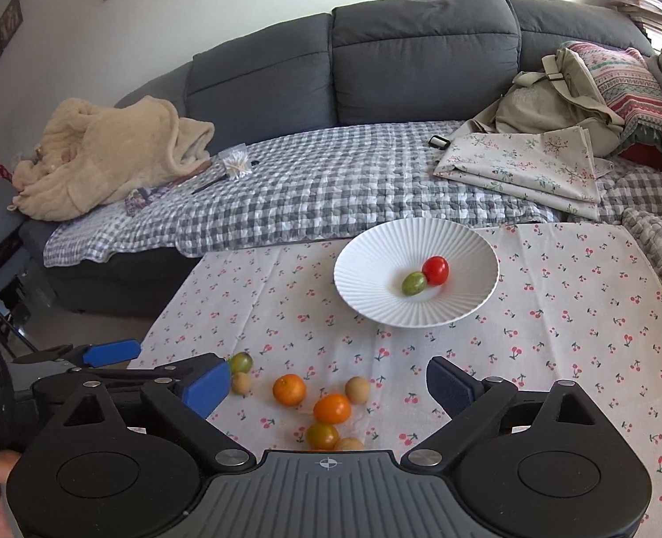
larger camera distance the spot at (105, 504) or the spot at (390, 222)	The spot at (390, 222).
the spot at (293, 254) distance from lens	57 cm.
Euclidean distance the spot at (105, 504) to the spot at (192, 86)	140 cm.
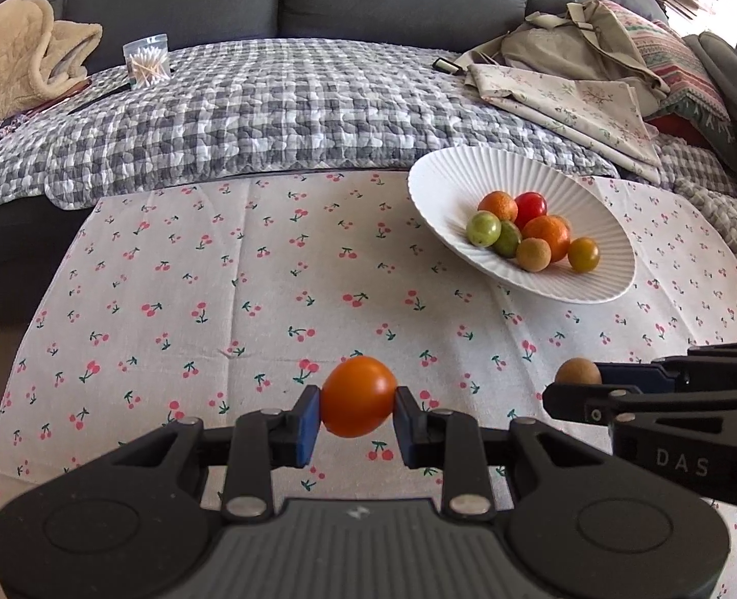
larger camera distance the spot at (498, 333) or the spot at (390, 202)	The spot at (390, 202).
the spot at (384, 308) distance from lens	27 cm.
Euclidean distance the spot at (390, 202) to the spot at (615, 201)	29 cm.
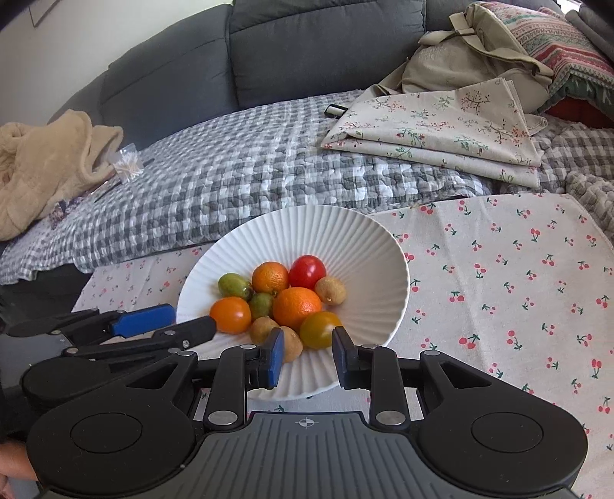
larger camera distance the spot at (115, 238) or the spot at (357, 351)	The spot at (115, 238).
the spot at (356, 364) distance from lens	10 cm.
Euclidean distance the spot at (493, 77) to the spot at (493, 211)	35 cm.
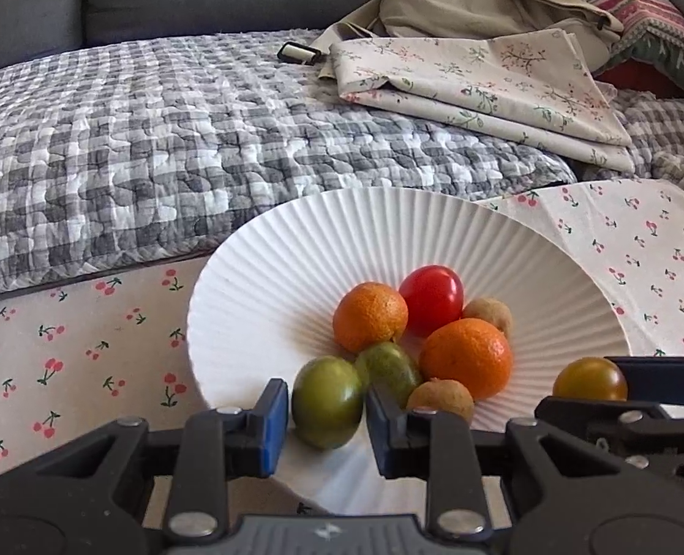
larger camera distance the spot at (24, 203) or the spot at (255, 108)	The spot at (255, 108).
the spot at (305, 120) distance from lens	34 cm.
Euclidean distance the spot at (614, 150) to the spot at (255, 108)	35 cm.
